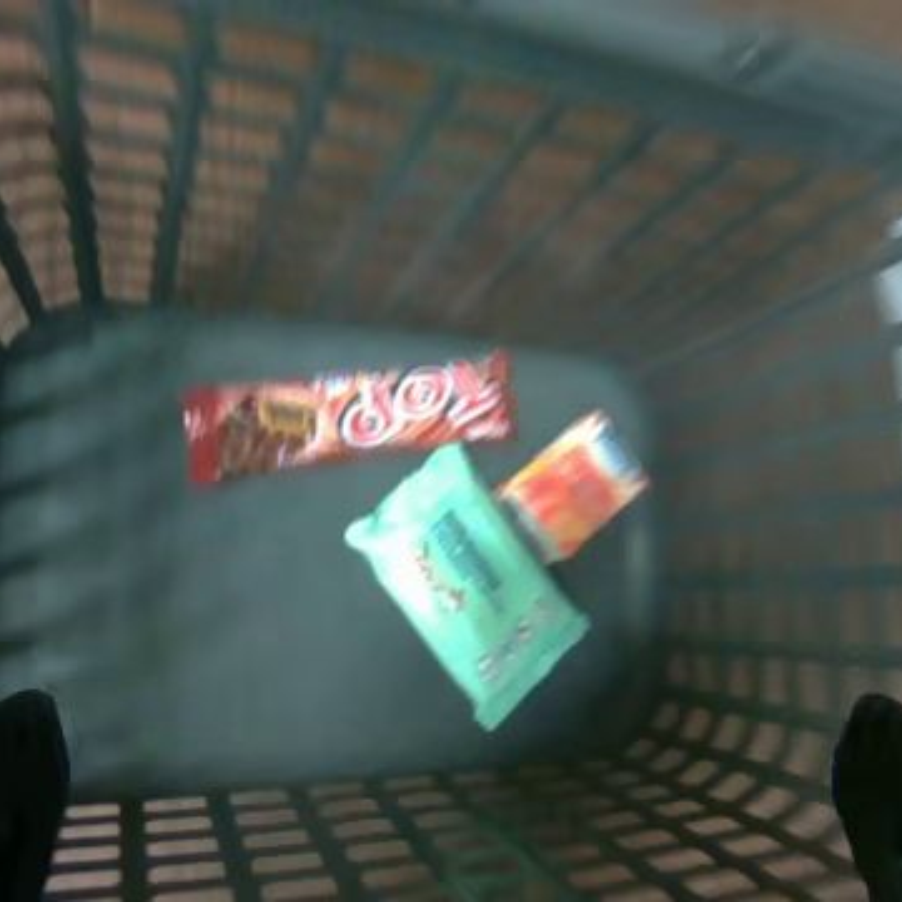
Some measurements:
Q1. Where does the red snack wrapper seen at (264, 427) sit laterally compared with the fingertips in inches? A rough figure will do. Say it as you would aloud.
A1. left: four inches

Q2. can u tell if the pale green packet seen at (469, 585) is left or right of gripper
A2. right

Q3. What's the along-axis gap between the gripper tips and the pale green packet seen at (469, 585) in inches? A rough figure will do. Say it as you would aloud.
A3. eleven inches

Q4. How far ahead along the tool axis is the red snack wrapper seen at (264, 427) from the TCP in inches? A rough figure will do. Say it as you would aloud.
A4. twelve inches

